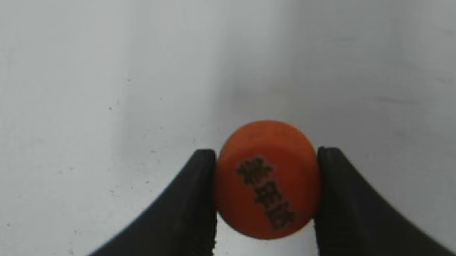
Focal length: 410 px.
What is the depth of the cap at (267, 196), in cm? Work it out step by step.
Actual span ≈ 3.3 cm
Endpoints: (267, 120), (267, 239)
Span in the image = 239 - 120 = 119 px
Depth = focal length · actual span / span in the image = 410 · 3.3 / 119 = 11.4 cm
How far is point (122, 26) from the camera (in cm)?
15.1
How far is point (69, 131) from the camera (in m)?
0.155
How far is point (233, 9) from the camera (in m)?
0.149
